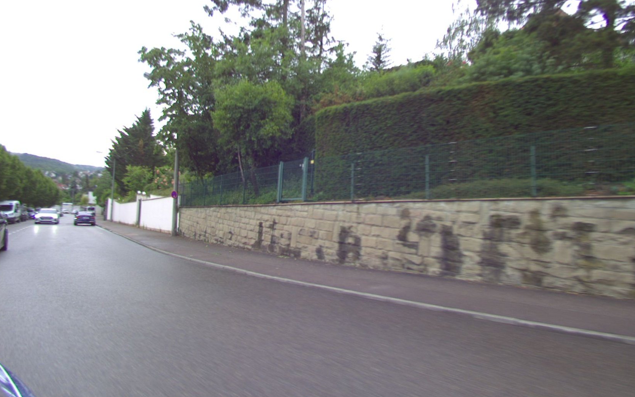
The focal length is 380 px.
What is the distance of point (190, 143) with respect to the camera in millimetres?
19420

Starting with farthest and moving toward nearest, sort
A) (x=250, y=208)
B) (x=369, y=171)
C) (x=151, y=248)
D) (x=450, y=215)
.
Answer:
1. (x=151, y=248)
2. (x=250, y=208)
3. (x=369, y=171)
4. (x=450, y=215)

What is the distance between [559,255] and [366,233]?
4266 millimetres

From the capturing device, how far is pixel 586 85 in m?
7.60

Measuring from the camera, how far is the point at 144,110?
51.8m

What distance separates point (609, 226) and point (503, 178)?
2192 mm

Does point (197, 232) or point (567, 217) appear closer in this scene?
point (567, 217)

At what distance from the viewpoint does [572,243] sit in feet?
23.4

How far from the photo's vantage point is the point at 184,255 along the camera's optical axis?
40.5 feet

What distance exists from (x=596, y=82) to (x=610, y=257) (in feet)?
10.8

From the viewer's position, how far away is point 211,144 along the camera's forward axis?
62.0 feet

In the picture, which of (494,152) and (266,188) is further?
(266,188)

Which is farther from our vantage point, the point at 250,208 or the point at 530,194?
the point at 250,208

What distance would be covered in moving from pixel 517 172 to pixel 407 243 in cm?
283

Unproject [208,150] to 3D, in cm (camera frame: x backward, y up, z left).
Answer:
(-2017, 248, 578)

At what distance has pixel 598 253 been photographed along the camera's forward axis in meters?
6.91

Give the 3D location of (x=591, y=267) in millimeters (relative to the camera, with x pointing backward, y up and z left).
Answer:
(-6982, -1218, -4952)

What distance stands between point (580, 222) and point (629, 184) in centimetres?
131

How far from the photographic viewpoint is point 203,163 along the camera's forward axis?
2074 cm

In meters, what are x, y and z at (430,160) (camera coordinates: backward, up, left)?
(-9.50, 0.91, -2.79)

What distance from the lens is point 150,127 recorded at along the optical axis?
51963 millimetres

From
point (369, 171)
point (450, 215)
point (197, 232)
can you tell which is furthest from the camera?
point (197, 232)

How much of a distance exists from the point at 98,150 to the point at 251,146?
4446 centimetres
